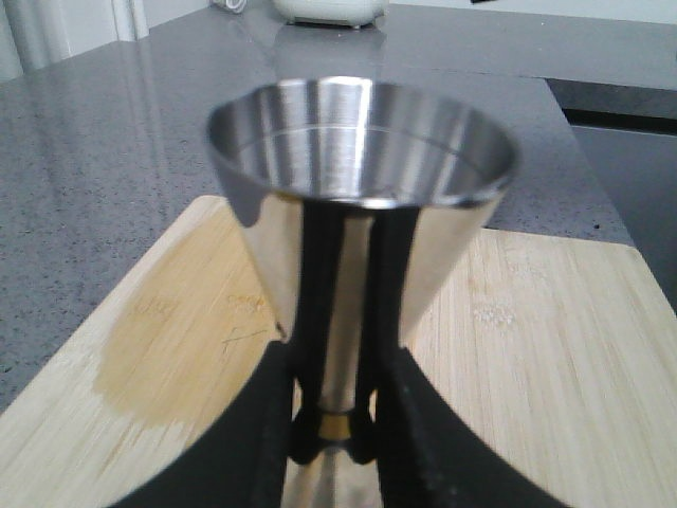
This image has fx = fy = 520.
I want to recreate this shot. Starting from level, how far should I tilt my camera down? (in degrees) 34
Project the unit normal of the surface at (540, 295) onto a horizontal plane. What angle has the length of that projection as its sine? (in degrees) 1
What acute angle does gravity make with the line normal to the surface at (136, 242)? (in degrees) 0
